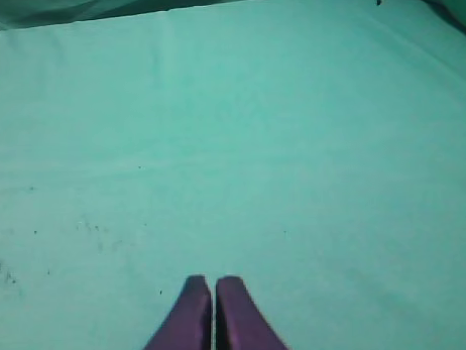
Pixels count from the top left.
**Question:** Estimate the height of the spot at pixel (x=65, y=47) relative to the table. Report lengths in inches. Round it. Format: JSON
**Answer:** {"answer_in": 0}

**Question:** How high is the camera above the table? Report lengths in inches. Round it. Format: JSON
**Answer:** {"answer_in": 9}

